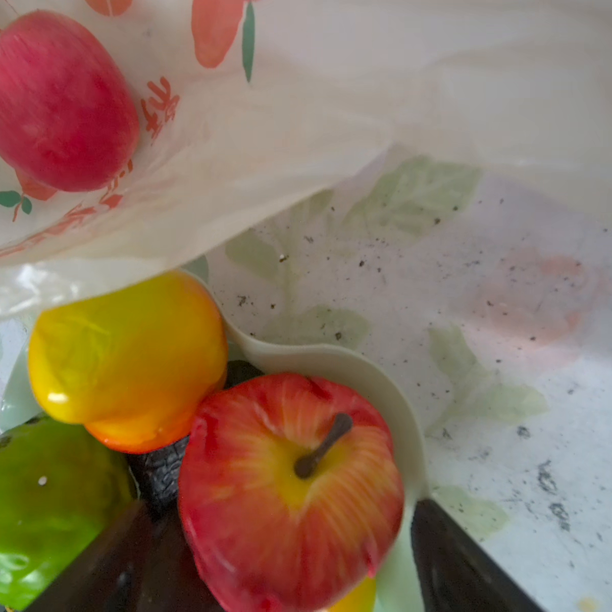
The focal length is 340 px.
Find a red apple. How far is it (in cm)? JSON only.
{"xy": [290, 487], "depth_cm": 8.3}
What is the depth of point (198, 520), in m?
0.079
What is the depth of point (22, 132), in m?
0.135
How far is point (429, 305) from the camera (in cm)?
14.6
